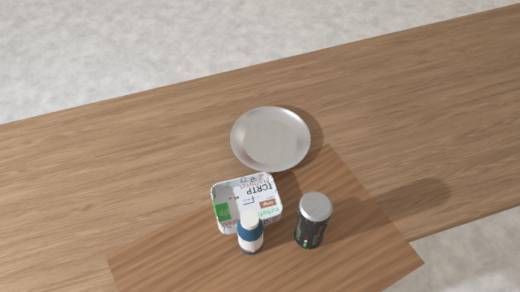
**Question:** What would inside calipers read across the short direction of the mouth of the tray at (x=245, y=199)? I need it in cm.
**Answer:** 9.1

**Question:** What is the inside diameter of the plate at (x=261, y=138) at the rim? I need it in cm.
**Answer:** 16.4

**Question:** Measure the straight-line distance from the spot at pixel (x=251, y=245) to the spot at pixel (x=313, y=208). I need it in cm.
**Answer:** 13.2

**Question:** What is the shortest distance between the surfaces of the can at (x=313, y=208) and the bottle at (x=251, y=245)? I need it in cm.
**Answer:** 5.7

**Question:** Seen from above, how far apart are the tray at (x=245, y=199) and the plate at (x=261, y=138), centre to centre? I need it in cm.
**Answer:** 15.5

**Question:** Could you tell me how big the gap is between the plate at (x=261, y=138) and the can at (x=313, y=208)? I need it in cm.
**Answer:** 11.0

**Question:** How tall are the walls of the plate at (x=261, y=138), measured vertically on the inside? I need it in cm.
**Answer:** 1.5

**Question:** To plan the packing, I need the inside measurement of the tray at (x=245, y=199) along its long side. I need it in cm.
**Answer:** 11.8

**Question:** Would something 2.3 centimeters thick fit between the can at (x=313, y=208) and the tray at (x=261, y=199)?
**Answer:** Yes

